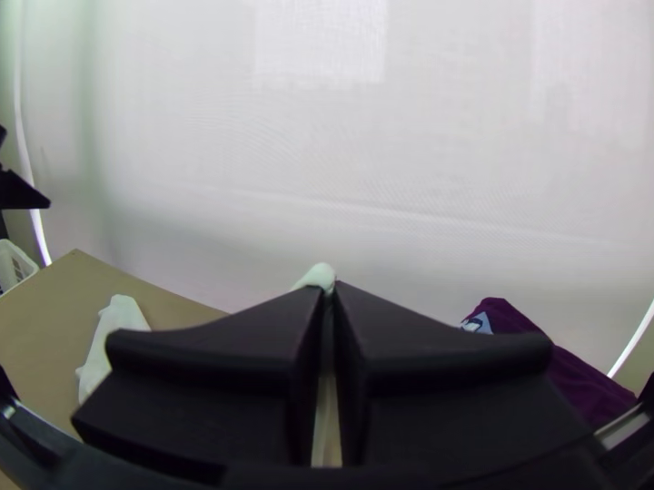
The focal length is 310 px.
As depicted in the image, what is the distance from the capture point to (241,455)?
0.099ft

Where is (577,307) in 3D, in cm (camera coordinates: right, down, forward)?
(49.8, 14.4, 47.0)

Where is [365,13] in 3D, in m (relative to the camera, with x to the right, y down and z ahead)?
(0.054, -0.322, 0.346)

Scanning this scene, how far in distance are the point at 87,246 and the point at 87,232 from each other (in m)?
0.055

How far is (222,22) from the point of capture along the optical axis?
0.393 metres

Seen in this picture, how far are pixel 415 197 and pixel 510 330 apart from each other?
242 millimetres

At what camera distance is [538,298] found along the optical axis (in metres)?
0.483

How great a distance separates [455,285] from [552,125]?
0.312 meters

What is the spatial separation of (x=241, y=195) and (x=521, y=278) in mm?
522

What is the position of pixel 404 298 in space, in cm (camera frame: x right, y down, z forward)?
(13.8, 9.7, 54.5)

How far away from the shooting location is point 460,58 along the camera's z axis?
1.133ft

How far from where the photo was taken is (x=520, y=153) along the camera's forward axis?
384 mm

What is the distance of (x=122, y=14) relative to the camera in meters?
0.408

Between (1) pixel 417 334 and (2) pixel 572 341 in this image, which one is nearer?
(1) pixel 417 334

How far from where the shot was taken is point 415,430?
34 millimetres

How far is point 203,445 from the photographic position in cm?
3.1

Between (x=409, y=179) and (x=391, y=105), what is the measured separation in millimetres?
113

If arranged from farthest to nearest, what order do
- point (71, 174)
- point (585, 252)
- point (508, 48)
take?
point (71, 174) → point (585, 252) → point (508, 48)

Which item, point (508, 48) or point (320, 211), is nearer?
point (508, 48)

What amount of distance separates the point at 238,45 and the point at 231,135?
6.05 inches

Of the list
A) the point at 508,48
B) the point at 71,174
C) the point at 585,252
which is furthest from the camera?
the point at 71,174

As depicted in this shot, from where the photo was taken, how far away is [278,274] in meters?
0.591

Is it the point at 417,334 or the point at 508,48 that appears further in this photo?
the point at 508,48
